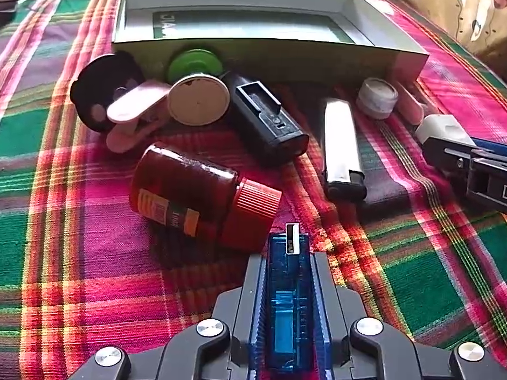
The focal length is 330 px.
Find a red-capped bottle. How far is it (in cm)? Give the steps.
Location: (202, 198)
Edge pixels: (133, 175), (271, 224)
Size in the image = √((271 - 133)² + (224 - 175)²) = 146 px
Physical size ≈ 5.4 cm
Distance from the camera = focal length · physical size / size in the image = 330 · 5.4 / 146 = 12.2 cm
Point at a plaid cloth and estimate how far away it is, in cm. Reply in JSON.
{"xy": [5, 257], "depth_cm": 10.5}
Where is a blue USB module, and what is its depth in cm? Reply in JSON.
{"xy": [289, 259], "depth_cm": 11.7}
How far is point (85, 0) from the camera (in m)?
0.27
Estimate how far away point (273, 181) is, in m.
0.17
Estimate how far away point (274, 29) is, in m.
0.28
